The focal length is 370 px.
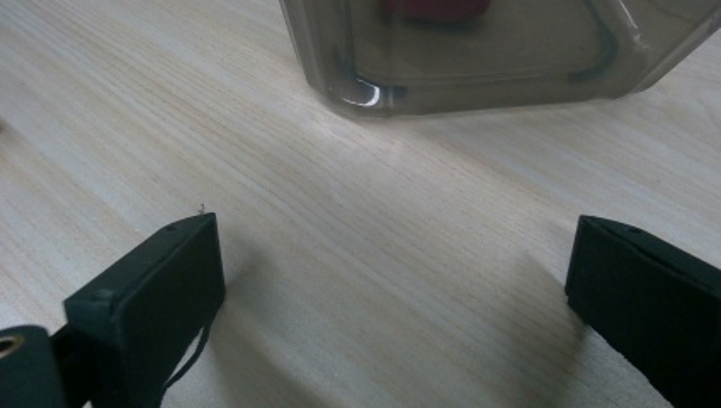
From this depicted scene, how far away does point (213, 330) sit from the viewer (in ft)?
0.303

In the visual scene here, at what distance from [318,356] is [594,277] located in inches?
2.52

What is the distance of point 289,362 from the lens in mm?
89

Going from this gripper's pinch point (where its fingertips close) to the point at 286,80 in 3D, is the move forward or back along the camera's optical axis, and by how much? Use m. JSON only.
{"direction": "forward", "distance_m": 0.019}

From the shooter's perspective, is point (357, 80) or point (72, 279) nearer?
point (72, 279)

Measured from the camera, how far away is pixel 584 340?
91 mm

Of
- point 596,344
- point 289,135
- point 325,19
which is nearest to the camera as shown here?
point 596,344

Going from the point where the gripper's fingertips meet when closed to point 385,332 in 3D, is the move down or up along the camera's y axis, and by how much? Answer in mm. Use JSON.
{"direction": "down", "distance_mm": 26}

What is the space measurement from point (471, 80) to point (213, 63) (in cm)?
9.4

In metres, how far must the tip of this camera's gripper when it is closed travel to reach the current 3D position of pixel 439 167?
0.024

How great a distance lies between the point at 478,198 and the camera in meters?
0.110

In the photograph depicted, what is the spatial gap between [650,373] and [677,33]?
0.140 m

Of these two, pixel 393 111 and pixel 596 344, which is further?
pixel 393 111

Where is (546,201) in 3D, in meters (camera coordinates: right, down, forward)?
(0.055, -0.001, 0.109)

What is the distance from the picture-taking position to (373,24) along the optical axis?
141 mm

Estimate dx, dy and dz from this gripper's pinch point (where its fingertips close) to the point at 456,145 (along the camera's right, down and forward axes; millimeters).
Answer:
(22, -25, 6)

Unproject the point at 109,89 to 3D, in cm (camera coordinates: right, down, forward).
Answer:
(-8.9, -4.1, 13.0)

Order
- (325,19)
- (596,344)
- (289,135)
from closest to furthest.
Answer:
(596,344) < (289,135) < (325,19)

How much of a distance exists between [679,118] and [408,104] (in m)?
0.091

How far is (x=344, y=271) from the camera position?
99mm

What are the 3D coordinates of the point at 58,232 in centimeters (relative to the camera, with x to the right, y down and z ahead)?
(-8.6, 0.8, 10.5)

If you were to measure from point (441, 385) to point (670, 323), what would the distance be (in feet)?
0.155

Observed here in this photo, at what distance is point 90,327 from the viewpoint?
0.051 meters

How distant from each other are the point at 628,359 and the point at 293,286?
2.92 inches

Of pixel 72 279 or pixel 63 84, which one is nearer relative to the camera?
pixel 72 279

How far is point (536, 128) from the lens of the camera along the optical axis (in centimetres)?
12.2

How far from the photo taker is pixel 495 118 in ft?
0.406
